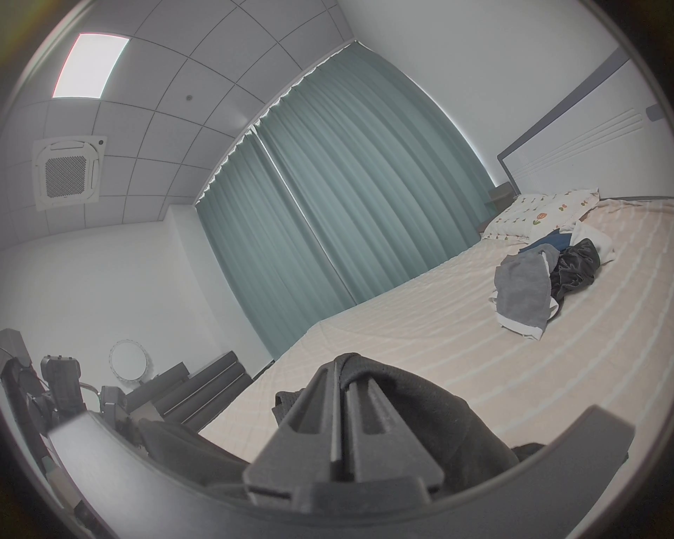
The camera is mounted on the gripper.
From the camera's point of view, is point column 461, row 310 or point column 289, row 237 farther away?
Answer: point column 289, row 237
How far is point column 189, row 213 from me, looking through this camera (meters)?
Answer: 2.39 metres
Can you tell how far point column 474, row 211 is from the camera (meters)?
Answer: 1.32 metres
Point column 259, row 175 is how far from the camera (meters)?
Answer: 1.96 metres
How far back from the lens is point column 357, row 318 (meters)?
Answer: 1.16 metres
